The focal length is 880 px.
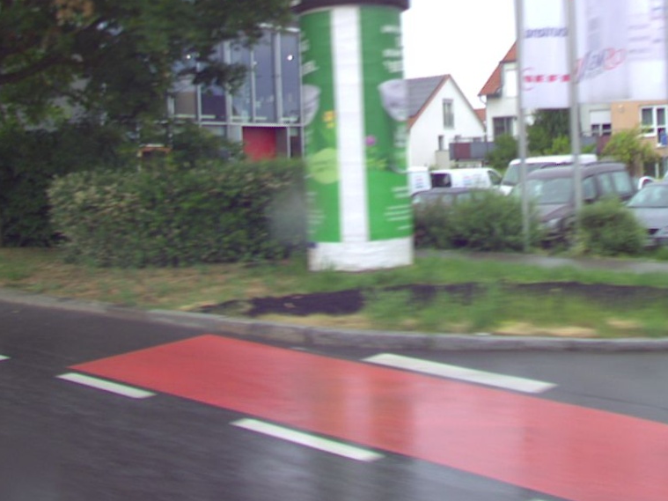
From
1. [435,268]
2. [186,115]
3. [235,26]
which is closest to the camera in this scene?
[435,268]

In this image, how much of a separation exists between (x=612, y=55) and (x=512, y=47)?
1.97 metres

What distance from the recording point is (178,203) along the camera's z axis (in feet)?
36.5

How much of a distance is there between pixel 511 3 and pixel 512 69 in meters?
1.10

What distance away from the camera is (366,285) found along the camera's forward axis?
903cm

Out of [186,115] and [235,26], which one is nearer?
[186,115]

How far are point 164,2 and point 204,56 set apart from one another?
6.49ft

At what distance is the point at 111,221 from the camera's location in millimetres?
11431

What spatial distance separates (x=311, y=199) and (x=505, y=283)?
161 inches

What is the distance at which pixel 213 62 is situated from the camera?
12.6 metres

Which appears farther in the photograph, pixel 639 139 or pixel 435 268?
pixel 639 139

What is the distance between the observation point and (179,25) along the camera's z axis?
33.8 ft

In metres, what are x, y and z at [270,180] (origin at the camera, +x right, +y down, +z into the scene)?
(-0.81, -0.87, 11.39)

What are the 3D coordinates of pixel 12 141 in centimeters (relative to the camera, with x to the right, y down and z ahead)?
(-504, -169, 1406)

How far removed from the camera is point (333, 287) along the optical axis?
9.11 m

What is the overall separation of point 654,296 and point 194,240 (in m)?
6.04

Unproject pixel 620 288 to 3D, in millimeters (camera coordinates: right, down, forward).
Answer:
(2677, 342, 8102)

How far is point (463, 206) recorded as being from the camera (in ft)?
49.9

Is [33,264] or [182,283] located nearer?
[182,283]

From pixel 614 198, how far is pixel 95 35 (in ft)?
27.3

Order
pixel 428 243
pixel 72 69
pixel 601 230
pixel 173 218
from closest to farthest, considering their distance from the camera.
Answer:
1. pixel 428 243
2. pixel 173 218
3. pixel 601 230
4. pixel 72 69

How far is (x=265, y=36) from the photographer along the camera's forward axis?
1232 cm

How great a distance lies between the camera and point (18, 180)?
14.3 metres
